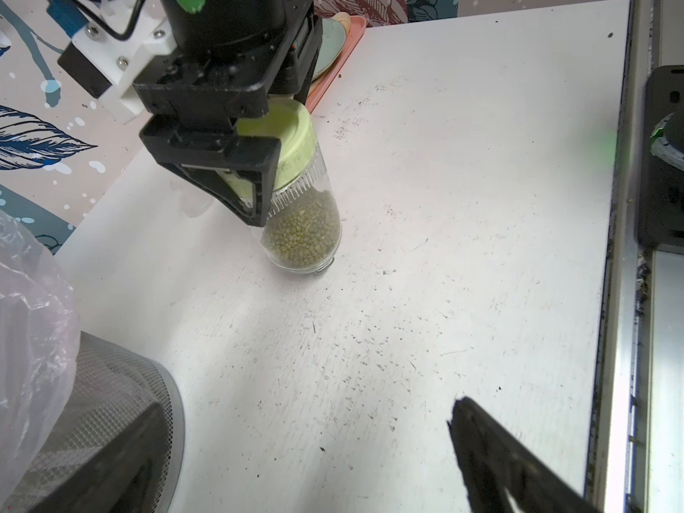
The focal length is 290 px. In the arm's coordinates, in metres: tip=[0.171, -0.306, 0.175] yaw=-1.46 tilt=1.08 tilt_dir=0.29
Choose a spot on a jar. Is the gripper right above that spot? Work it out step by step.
Jar: pixel (299, 236)
Spot straight below the gripper: (372, 437)
Offset right in the picture ≈ -0.032 m
Offset up in the picture ≈ 0.133 m
Picture right, in the arm's axes = (cos(yaw), sin(yaw)) = (cos(-1.46), sin(-1.46)) = (0.111, -0.994)
Picture up, in the arm's axes = (-sin(yaw), cos(yaw)) = (0.994, 0.111)
Move = offset right × picture right + offset up × picture up = -0.032 × (0.111, -0.994) + 0.133 × (0.994, 0.111) = (0.129, 0.047) m
Target = tip + move = (0.171, -0.306) + (0.129, 0.047) = (0.300, -0.259) m
Distance to move = √(0.129² + 0.047²) = 0.137 m
Lined up (within 0.02 m)? 0.137 ≥ 0.02, so no
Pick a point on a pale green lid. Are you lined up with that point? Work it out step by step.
Pale green lid: pixel (287, 122)
Spot straight below the gripper: (372, 437)
Offset right in the picture ≈ -0.015 m
Offset up in the picture ≈ 0.169 m
Picture right, in the arm's axes = (cos(yaw), sin(yaw)) = (cos(-1.46), sin(-1.46)) = (0.111, -0.994)
Picture up, in the arm's axes = (-sin(yaw), cos(yaw)) = (0.994, 0.111)
Move = offset right × picture right + offset up × picture up = -0.015 × (0.111, -0.994) + 0.169 × (0.994, 0.111) = (0.166, 0.034) m
Target = tip + move = (0.171, -0.306) + (0.166, 0.034) = (0.337, -0.272) m
Distance to move = √(0.166² + 0.034²) = 0.169 m
Lined up (within 0.02 m)? 0.169 ≥ 0.02, so no
